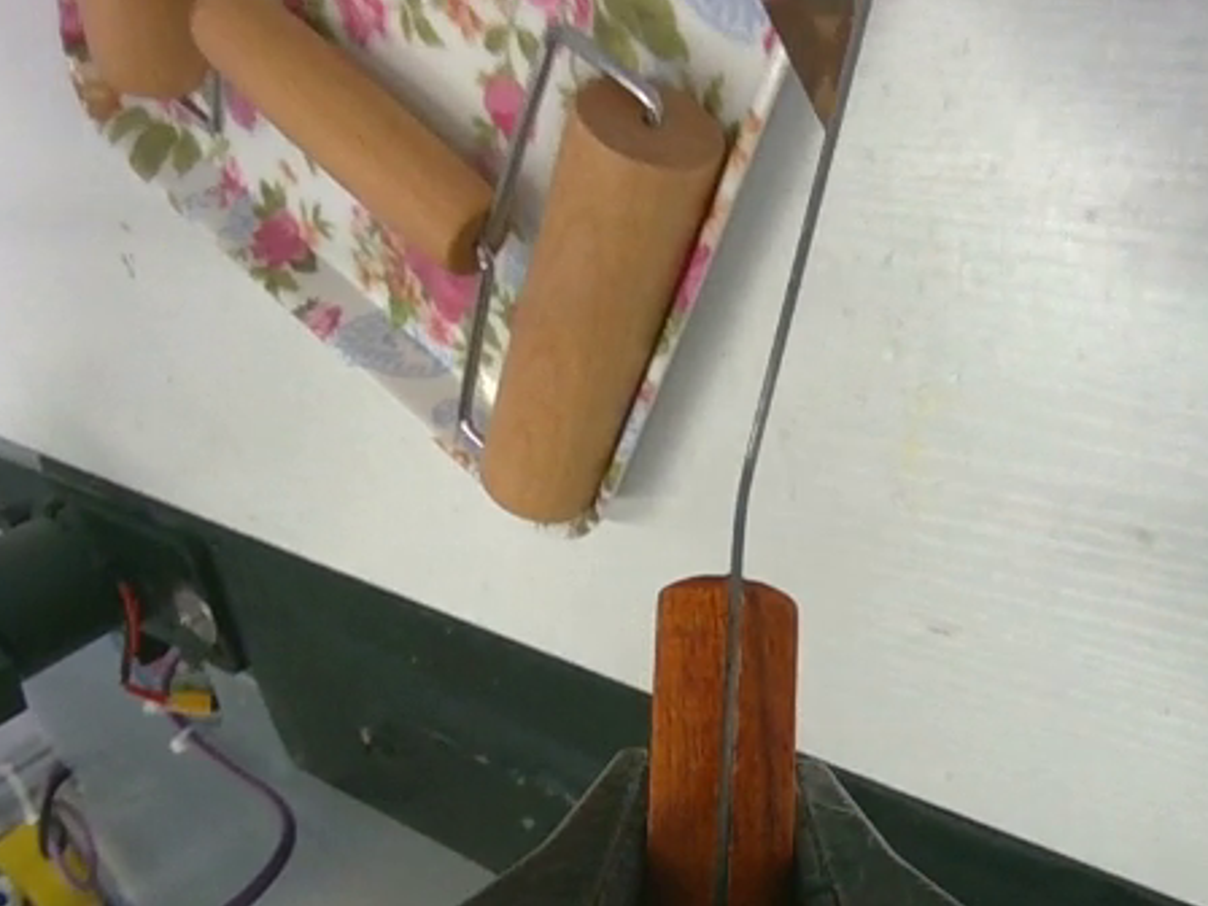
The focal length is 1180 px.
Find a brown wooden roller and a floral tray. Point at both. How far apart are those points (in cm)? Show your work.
Brown wooden roller: pixel (635, 173), depth ≈ 21.5 cm
Floral tray: pixel (443, 39), depth ≈ 26.2 cm
Gap in the image plane ≈ 6.8 cm
Depth gap = 26.2 - 21.5 = 4.7 cm
Straight-line distance = sqrt(gap in the image plane^2 + depth gap^2) = sqrt(6.8^2 + 4.7^2) = 8.3 cm
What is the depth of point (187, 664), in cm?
58.6
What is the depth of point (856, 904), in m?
0.092
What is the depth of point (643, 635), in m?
0.343
